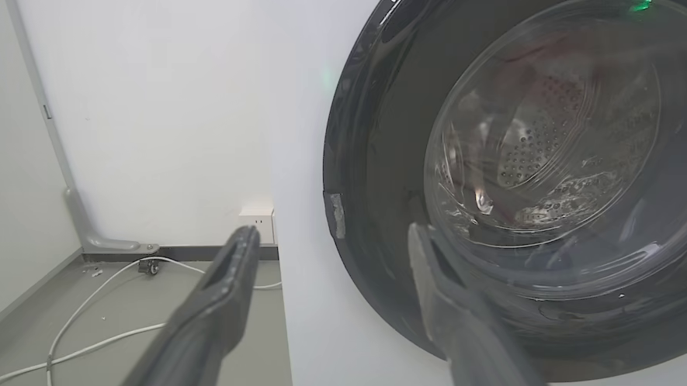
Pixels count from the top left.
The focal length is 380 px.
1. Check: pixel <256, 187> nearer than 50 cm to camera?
nope
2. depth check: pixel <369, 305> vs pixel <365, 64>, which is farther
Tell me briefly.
Pixel <369, 305>, it's more distant.
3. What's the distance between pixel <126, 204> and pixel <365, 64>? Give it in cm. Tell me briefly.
103.9 cm or so.
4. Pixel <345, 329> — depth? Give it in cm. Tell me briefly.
47.7 cm, roughly.
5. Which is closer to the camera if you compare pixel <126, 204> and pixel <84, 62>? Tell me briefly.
The nearer one is pixel <84, 62>.
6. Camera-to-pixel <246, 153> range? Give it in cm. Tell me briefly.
It's 103.8 cm away.
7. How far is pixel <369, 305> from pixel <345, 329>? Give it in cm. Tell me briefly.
Around 5.0 cm, point to point.
